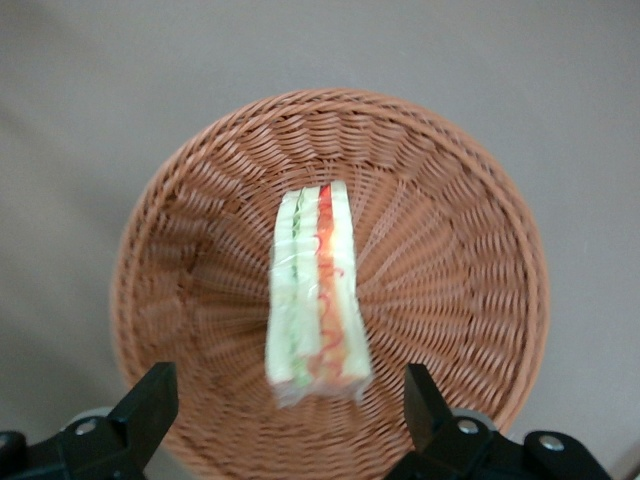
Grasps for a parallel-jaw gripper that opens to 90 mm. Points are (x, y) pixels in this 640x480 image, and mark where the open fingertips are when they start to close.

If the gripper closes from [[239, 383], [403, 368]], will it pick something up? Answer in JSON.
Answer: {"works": true}

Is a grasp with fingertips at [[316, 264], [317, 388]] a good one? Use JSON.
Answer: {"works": false, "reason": "slips"}

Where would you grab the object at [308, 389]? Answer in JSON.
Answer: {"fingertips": [[254, 326], [380, 327]]}

